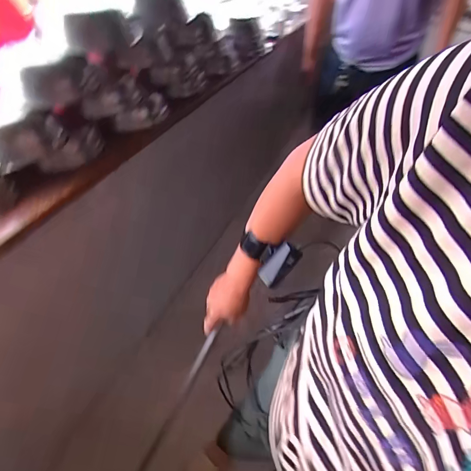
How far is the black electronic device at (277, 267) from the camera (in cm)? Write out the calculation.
Edges: (291, 244), (261, 281)
Real span ≈ 7.0 cm
Span in pixels = √((291 − 261)² + (281 − 244)²) = 48 px
Focal length ≈ 330 px
Depth = focal length × real span / span in pixels = 330 × 7.0 / 48 = 48.1 cm
